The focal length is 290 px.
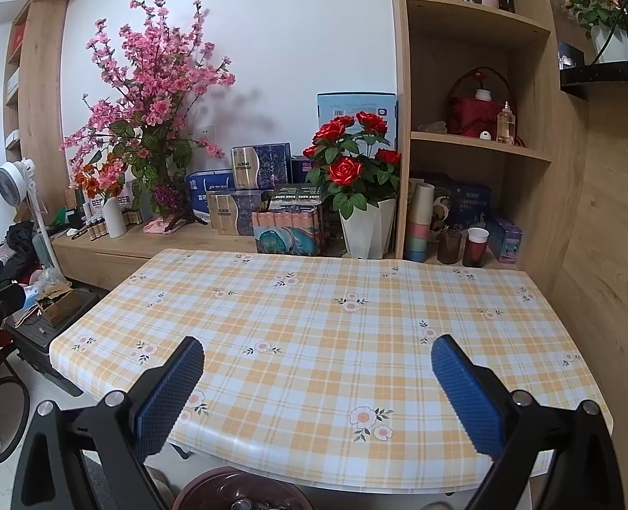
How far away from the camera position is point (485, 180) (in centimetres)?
89.8

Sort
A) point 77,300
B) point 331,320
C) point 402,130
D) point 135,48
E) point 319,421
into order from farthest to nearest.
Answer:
1. point 77,300
2. point 135,48
3. point 402,130
4. point 331,320
5. point 319,421

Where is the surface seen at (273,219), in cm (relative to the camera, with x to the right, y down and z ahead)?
(-11.9, -10.5, 82.3)

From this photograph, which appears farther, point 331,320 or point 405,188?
point 405,188

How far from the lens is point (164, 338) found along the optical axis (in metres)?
0.517

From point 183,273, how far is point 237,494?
1.997 feet

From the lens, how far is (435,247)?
896 mm

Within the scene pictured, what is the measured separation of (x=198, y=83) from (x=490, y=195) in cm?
116.8

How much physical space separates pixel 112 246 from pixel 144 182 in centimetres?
33.3

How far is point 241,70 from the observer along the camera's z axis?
0.965 m

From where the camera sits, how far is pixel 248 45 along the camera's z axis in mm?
907

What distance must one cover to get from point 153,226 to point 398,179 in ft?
3.585

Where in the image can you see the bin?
[198, 496]

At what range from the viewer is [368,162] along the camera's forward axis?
741mm

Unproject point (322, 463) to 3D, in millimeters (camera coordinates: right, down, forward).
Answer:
(10, 272, 301)

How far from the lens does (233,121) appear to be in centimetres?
107.5

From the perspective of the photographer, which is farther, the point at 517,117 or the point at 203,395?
the point at 517,117

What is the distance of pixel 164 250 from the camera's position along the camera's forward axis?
0.926m
